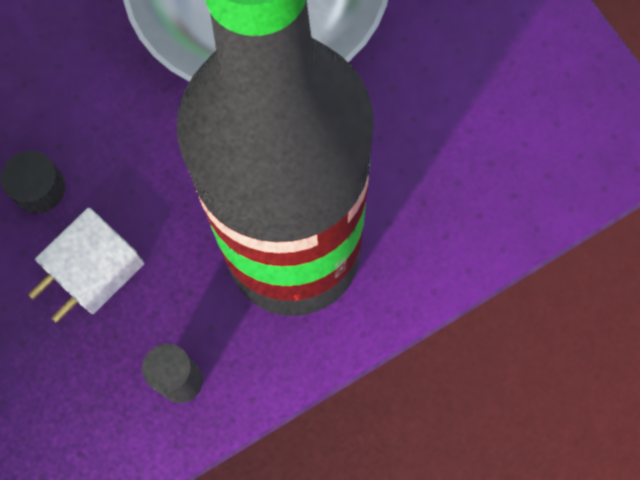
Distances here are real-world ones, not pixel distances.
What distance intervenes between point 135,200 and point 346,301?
0.136m

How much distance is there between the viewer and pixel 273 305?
0.522 meters

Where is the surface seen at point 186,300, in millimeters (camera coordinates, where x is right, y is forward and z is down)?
(-75, 545, 34)

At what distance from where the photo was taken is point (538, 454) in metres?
1.248

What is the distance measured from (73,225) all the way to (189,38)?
0.136 metres

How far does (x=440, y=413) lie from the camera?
126.3cm

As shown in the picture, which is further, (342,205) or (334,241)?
(334,241)

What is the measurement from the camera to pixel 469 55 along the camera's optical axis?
1.918 feet

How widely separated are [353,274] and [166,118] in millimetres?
148

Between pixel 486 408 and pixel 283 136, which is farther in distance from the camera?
pixel 486 408

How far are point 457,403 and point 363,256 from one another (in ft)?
2.495

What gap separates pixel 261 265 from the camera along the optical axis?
439mm

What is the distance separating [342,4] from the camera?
23.10 inches

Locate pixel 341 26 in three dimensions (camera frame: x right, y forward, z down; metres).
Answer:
(0.013, 0.580, -0.128)

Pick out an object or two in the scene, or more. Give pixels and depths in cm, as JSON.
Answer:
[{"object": "bottle", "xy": [279, 154], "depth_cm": 33.8}, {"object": "charger", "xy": [87, 263], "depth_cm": 52.5}]

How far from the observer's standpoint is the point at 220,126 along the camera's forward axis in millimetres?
337

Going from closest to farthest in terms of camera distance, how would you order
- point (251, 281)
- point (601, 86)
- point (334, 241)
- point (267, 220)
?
point (267, 220) < point (334, 241) < point (251, 281) < point (601, 86)

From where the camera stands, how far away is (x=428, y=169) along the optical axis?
565mm
